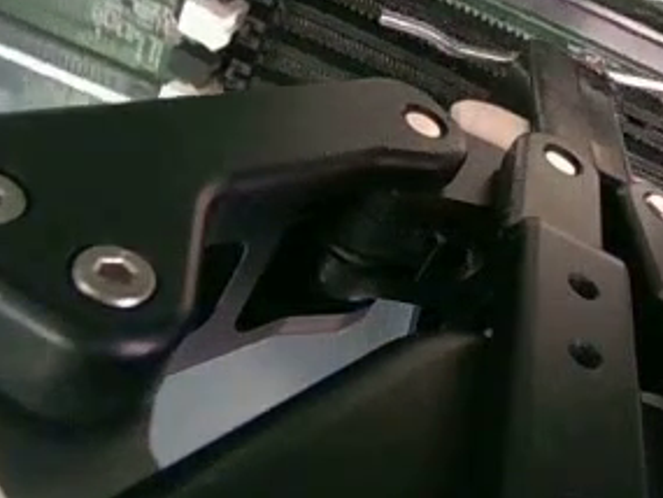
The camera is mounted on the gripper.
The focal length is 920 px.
closest to lens, the surface at x=240, y=203 or the surface at x=236, y=489: The surface at x=236, y=489
depth of the surface at x=578, y=420: 0.074 metres
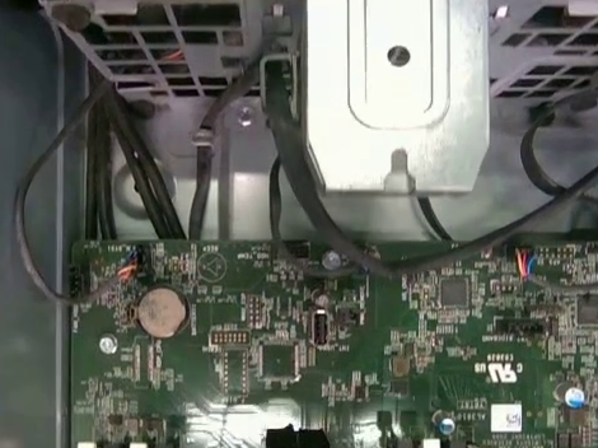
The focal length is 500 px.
closest to lens, the surface at x=513, y=301 or the surface at x=542, y=23: The surface at x=542, y=23
depth of the surface at x=533, y=307: 0.218 metres
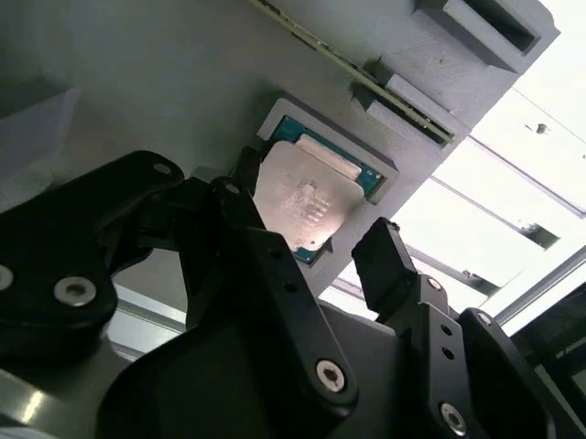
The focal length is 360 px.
closest to lens, the surface at x=329, y=39 or the surface at x=133, y=331: The surface at x=329, y=39
depth of the surface at x=268, y=273: 0.079 metres
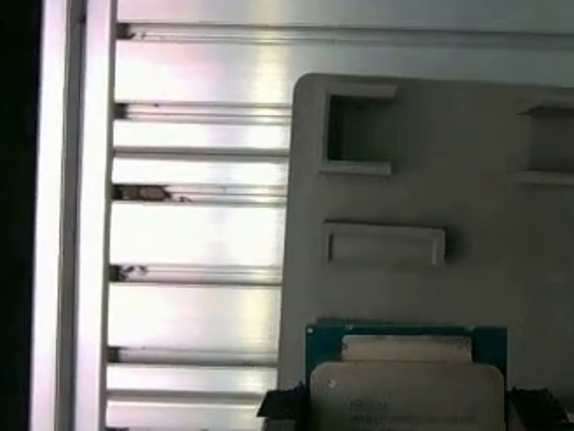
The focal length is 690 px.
closest to lens, the surface at x=489, y=405 or the surface at x=274, y=384: The surface at x=489, y=405
depth of the surface at x=278, y=96: 0.338 metres
